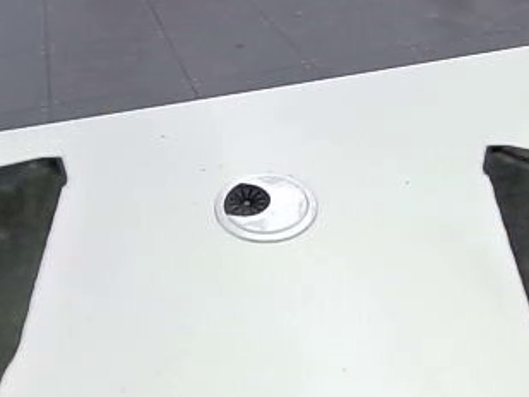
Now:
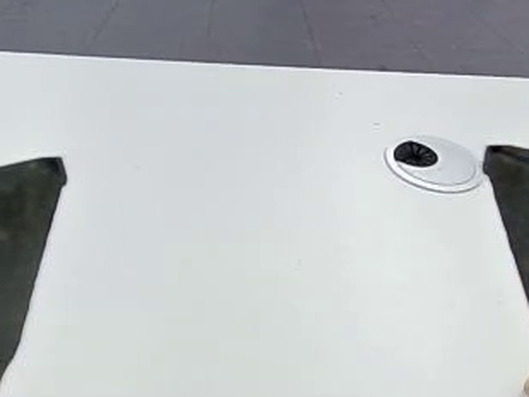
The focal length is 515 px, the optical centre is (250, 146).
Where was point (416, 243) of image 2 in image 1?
[257, 322]
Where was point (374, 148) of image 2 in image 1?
[203, 201]
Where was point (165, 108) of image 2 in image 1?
out of view
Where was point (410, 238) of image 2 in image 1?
[249, 317]
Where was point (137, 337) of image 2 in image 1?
out of view
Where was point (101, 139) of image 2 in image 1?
out of view
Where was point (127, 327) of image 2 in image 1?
out of view
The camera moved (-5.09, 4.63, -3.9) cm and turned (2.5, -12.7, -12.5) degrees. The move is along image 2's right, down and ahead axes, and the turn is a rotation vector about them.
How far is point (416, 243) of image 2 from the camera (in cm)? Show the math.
In image 1: (257, 322)
Lens distortion: small
Corrected for the turn = (257, 322) rotated by (-2.5, 12.7, 12.5) degrees = (331, 361)
Shift in y = 361 - 243 = 118 px
Pixels from centre = 361 - 146 = 215 px
Depth = (focal length * move down - pixels from centre * move ahead) / shift = (515 * 4.63 - 215 * (-3.9)) / 118 = (2384.45 - (-838.5)) / 118 = 3222.95 / 118 = 27.3 cm
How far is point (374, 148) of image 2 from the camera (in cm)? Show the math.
In image 1: (203, 201)
Lens distortion: small
Corrected for the turn = (203, 201) rotated by (-2.5, 12.7, 12.5) degrees = (303, 225)
Shift in y = 225 - 148 = 77 px
Pixels from centre = 225 - 146 = 79 px
Depth = (focal length * move down - pixels from centre * move ahead) / shift = (515 * 4.63 - 79 * (-3.9)) / 77 = (2384.45 - (-308.1)) / 77 = 2692.55 / 77 = 35.0 cm
